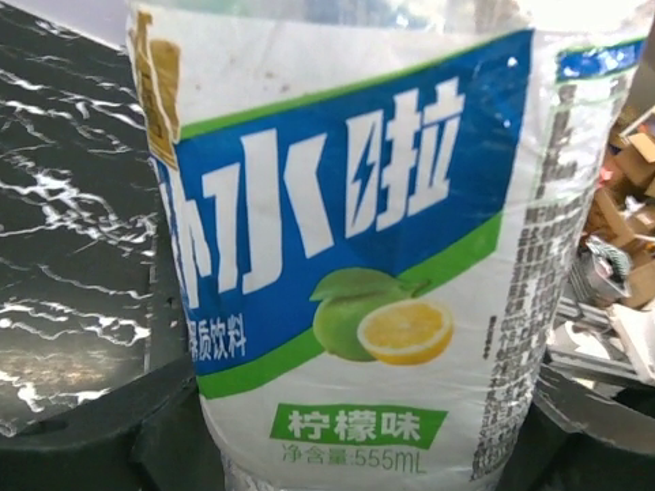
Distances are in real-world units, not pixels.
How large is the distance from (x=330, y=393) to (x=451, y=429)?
0.78 inches

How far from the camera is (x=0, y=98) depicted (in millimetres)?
522

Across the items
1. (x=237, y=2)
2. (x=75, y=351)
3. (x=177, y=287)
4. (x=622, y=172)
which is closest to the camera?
(x=237, y=2)

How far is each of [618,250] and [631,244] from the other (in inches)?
9.83

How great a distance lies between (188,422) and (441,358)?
45 mm

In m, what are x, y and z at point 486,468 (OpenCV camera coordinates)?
(0.026, 0.037, 0.084)

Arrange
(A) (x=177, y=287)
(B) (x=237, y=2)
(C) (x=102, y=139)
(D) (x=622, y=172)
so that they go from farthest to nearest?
(D) (x=622, y=172), (C) (x=102, y=139), (A) (x=177, y=287), (B) (x=237, y=2)

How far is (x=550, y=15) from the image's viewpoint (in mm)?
51

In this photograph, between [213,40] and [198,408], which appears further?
[198,408]

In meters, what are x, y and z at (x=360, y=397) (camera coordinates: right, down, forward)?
(0.005, 0.022, 0.076)

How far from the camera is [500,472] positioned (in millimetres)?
88

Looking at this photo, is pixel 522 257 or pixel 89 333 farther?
pixel 89 333

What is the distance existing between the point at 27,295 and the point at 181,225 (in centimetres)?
41.4

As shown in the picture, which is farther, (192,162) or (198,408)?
(198,408)

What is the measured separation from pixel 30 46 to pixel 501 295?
0.65 metres

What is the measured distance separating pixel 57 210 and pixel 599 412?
49.3 cm

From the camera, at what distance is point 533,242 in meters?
0.06

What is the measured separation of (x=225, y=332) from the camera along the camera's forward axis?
0.07m

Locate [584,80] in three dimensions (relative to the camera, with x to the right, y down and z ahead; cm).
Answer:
(2.7, -1.7, 5.4)

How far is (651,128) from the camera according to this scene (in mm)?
3909

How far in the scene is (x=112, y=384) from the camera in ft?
1.35

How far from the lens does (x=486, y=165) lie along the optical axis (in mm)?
57

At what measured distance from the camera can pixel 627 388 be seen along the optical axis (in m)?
0.87
